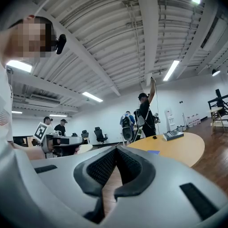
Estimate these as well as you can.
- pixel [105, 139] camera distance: 143.5 inches
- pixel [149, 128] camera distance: 53.0 inches
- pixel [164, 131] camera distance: 110.5 inches
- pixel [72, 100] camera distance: 143.7 inches
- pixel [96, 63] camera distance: 64.8 inches
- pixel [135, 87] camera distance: 139.5 inches
